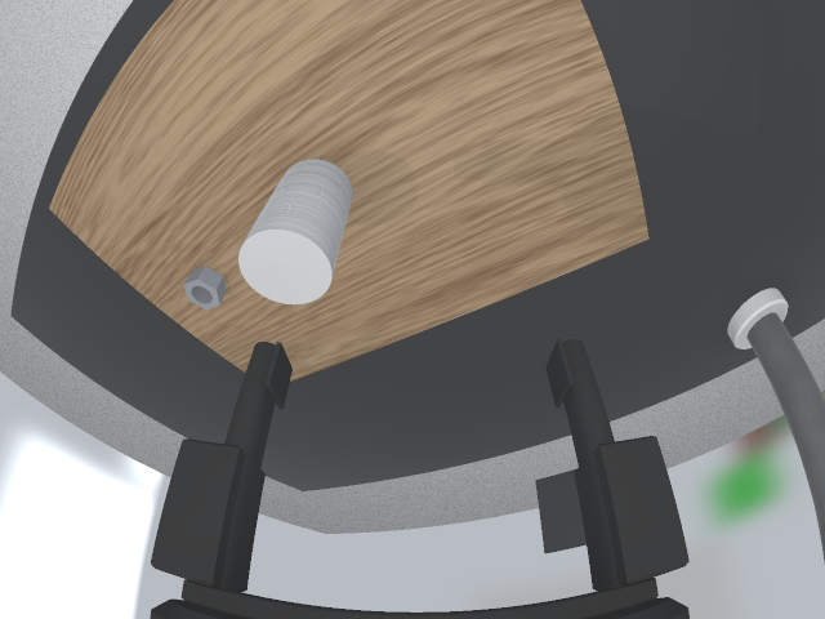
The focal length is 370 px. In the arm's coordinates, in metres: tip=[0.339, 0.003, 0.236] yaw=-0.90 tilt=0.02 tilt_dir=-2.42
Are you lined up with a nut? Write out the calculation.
Nut: at (208, 281)
Where the gripper would land: (417, 171)
Offset right in the picture: about -0.172 m
Offset up in the picture: about -0.077 m
Picture right, in the arm's axes = (cos(yaw), sin(yaw)) = (cos(-0.90), sin(-0.90)) = (0.622, -0.783)
Picture up, in the arm's axes = (-sin(yaw), cos(yaw)) = (0.783, 0.622)
Move = offset right * picture right + offset up * picture up = -0.172 * (0.622, -0.783) + (-0.077) * (0.783, 0.622) = (-0.167, 0.087) m
New position = tip + move = (0.339, 0.003) + (-0.167, 0.087) = (0.172, 0.090) m
Distance to move = sqrt((-0.167)^2 + 0.087^2) = 0.188 m
Lined up (within 0.02 m)? 0.188 >= 0.02, so no
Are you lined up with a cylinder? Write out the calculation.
Cylinder: at (298, 234)
Where the gripper would land: (417, 171)
Offset right in the picture: about -0.055 m
Offset up in the picture: about 0.009 m (measured parallel to the ground, though from here the point appears below the landing spot)
Picture right, in the arm's axes = (cos(yaw), sin(yaw)) = (cos(-0.90), sin(-0.90)) = (0.622, -0.783)
Picture up, in the arm's axes = (-sin(yaw), cos(yaw)) = (0.783, 0.622)
Move = offset right * picture right + offset up * picture up = -0.055 * (0.622, -0.783) + 0.009 * (0.783, 0.622) = (-0.027, 0.049) m
New position = tip + move = (0.339, 0.003) + (-0.027, 0.049) = (0.312, 0.052) m
Distance to move = sqrt((-0.027)^2 + 0.049^2) = 0.056 m
Lined up (within 0.02 m)? 0.056 >= 0.02, so no
